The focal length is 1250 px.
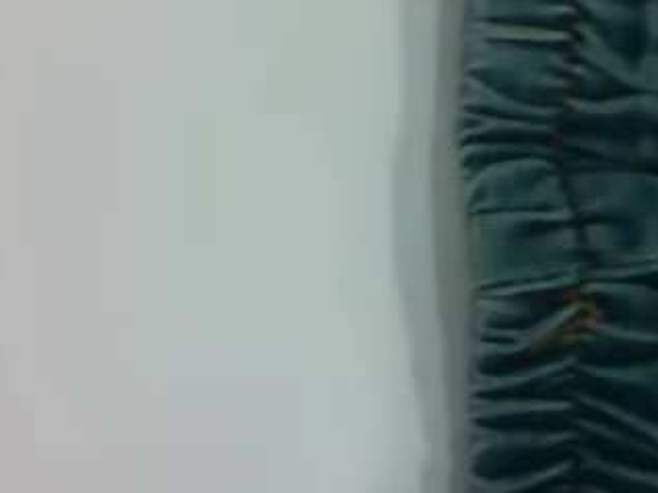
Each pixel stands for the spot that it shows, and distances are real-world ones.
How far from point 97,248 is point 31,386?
2.3cm

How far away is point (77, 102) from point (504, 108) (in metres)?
0.077

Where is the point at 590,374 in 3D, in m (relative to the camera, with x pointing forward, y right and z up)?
(0.220, 0.046, -0.023)

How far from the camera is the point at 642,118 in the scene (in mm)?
233

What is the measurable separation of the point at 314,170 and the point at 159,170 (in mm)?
27

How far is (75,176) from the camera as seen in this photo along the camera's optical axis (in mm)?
198

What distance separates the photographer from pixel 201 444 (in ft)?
0.657

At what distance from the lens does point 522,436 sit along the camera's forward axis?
21.8cm

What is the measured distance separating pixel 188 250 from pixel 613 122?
0.278 ft

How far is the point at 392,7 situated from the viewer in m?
0.224

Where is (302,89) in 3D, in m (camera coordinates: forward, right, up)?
(0.215, -0.005, 0.027)

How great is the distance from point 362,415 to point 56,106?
0.071m

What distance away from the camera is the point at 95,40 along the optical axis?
0.202 metres

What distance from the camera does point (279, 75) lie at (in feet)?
0.701

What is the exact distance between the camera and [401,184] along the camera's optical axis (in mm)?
220

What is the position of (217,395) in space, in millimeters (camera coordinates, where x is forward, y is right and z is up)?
(202, -18, -24)

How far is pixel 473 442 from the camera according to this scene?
0.717ft
